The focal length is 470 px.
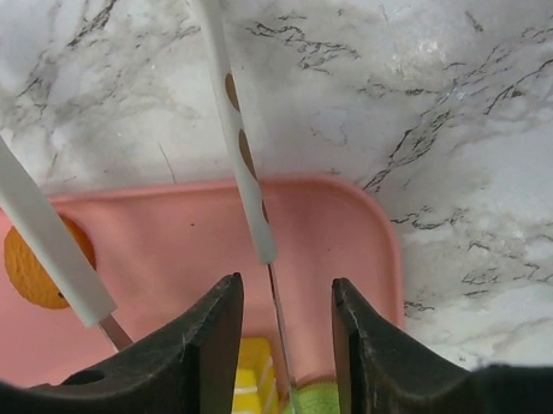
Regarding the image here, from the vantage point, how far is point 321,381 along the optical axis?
19.8 cm

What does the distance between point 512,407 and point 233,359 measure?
0.106m

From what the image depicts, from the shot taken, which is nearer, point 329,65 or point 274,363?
point 329,65

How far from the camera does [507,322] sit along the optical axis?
18.2 cm

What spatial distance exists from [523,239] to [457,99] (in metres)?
0.060

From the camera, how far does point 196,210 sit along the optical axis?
195 millimetres

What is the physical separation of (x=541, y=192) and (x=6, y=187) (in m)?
0.190

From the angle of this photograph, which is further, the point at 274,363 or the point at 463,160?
the point at 274,363

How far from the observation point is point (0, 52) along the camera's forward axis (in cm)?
20.2

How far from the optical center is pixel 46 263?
0.537ft

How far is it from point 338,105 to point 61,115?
115 millimetres

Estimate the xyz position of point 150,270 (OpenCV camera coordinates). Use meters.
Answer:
(-0.054, 0.028, 0.205)

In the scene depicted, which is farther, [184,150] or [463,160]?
[184,150]

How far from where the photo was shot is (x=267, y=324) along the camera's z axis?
0.199m

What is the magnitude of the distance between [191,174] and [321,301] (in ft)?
0.245

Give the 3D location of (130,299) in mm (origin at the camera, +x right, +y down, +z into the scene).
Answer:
(-64, 41, 210)

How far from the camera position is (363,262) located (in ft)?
0.606

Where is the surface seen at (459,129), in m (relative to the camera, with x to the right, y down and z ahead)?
(0.068, -0.029, 0.172)

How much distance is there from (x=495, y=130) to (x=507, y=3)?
1.72 inches

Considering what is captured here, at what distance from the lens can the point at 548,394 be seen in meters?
0.035

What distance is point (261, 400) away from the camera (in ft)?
0.591
